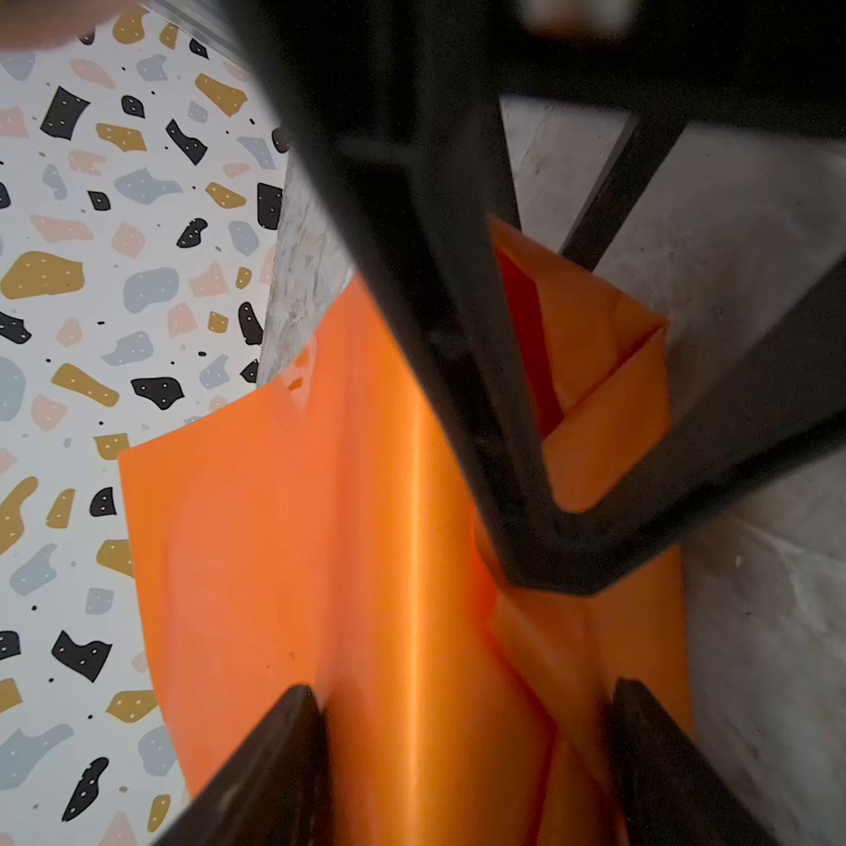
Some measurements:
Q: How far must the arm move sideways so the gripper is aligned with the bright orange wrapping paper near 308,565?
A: left 39 mm
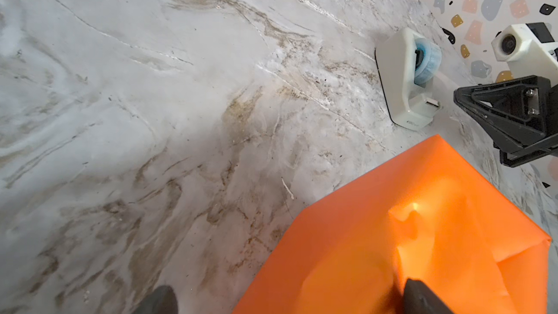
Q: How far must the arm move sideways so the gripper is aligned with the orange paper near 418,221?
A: right 49 mm
